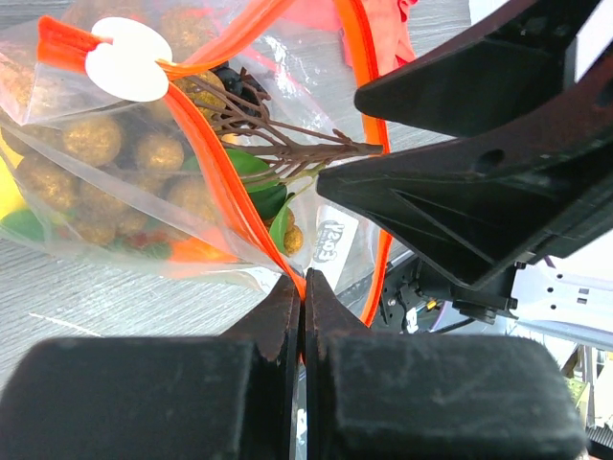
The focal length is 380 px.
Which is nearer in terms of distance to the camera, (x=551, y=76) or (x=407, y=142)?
(x=551, y=76)

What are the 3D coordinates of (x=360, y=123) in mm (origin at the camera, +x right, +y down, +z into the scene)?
(67, -134, 466)

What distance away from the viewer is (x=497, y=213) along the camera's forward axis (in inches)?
5.17

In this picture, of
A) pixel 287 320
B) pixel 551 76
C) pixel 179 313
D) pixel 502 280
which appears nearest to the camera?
pixel 287 320

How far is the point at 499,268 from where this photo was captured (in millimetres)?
135

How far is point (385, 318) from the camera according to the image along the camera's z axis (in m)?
0.515

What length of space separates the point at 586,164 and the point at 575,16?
7.3cm

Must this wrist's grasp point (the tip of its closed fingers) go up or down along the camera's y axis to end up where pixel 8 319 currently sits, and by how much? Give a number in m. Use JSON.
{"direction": "down", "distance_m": 0.045}

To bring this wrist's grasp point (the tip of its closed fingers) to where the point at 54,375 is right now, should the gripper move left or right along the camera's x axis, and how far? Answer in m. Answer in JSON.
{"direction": "left", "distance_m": 0.020}

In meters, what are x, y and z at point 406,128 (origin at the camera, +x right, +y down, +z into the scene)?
(0.139, -0.143, 0.523)

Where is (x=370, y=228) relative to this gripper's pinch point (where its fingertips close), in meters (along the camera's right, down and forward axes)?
(0.085, -0.021, 0.341)

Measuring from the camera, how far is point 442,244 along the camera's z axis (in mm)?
158

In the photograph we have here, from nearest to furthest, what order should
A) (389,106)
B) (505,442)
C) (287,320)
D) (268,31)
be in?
(505,442) < (287,320) < (389,106) < (268,31)

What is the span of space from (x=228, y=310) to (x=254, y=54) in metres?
0.253

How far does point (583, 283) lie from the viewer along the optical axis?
0.387m

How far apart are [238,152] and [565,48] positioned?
14.0 cm

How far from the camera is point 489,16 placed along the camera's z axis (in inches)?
5.90

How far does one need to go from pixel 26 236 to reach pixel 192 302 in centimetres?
14.0

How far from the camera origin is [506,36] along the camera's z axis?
5.63 inches

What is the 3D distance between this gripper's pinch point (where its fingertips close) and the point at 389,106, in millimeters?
99

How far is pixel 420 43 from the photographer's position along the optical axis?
20.81 inches

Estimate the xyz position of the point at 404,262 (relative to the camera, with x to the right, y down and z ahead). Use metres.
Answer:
(0.140, 0.044, 0.537)

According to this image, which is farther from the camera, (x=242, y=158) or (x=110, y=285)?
(x=110, y=285)

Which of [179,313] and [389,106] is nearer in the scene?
[389,106]

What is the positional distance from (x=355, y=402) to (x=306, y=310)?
2.70 inches

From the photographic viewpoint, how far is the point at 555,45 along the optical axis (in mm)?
141

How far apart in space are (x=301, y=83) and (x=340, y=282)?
0.236 metres
